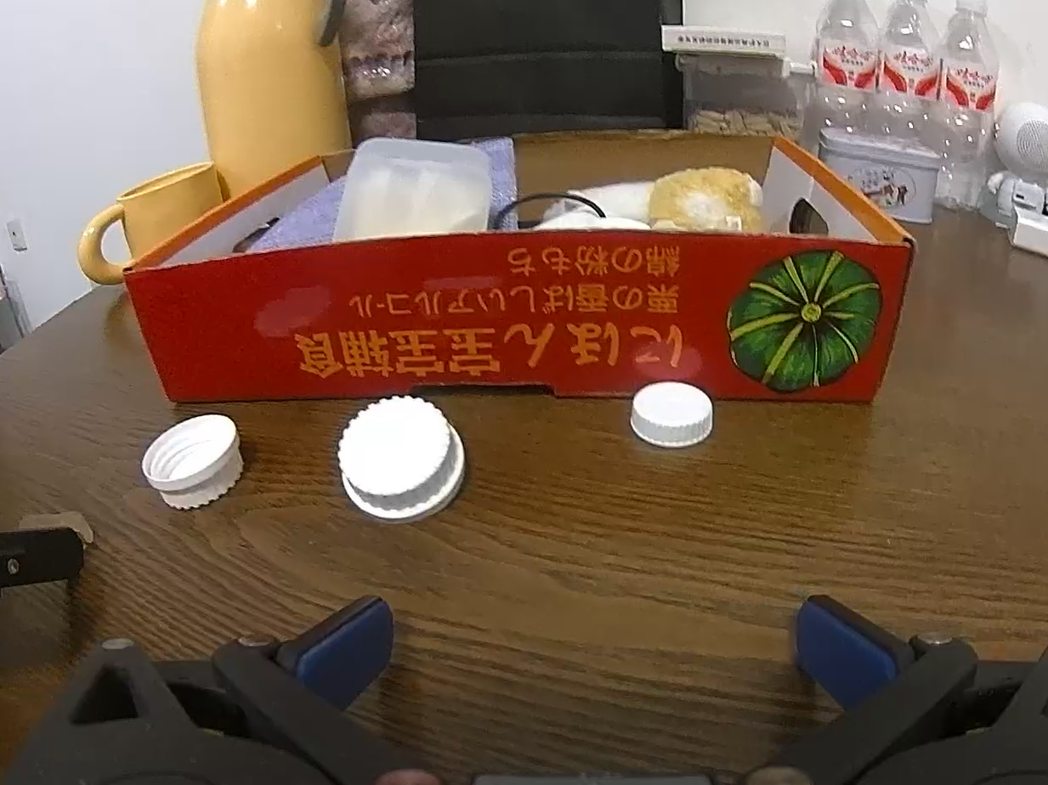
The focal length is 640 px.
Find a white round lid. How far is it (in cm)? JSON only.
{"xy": [671, 416], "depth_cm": 22.3}
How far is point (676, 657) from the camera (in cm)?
15.4
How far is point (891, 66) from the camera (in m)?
0.465
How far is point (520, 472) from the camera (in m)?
0.214
